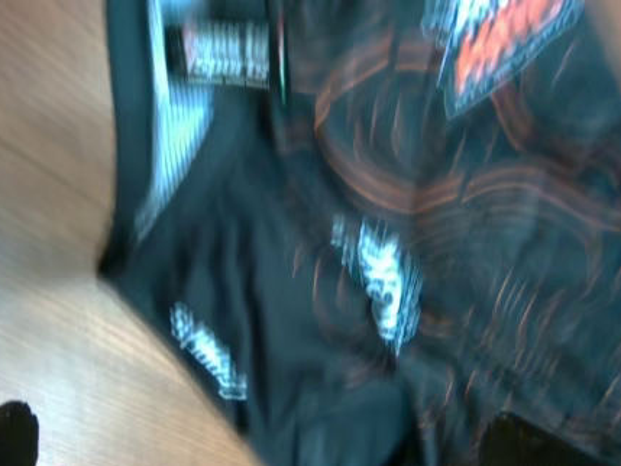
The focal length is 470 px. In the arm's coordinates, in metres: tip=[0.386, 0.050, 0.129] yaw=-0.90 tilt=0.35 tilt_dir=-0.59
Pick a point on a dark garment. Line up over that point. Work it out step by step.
Dark garment: at (536, 207)
Where the gripper would land: (162, 236)
Error right in the image ≈ 0.228 m
Error up in the image ≈ -0.001 m
Image right, in the arm's axes = (cos(yaw), sin(yaw)) = (cos(-0.90), sin(-0.90)) = (0.622, -0.783)
Image up, in the arm's axes = (-sin(yaw), cos(yaw)) = (0.783, 0.622)
Move = error right × image right + error up × image up = 0.228 × (0.622, -0.783) + (-0.001) × (0.783, 0.622) = (0.141, -0.179) m
Target = tip + move = (0.386, 0.050) + (0.141, -0.179) = (0.527, -0.129) m
Distance to move = √(0.141² + (-0.179)²) = 0.228 m
Lined up already (within 0.02 m)? 0.228 ≥ 0.02, so no
